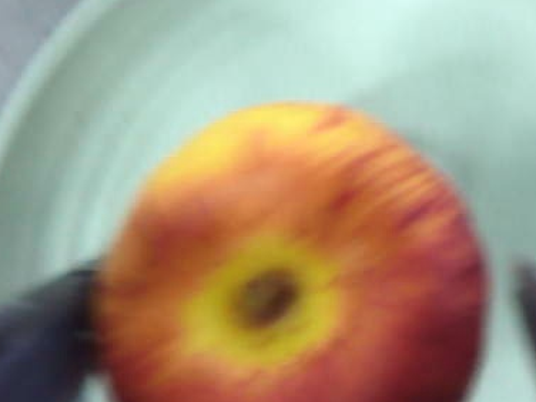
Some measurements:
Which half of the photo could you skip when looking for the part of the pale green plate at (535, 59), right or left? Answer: left
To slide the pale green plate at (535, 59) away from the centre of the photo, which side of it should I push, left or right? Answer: left
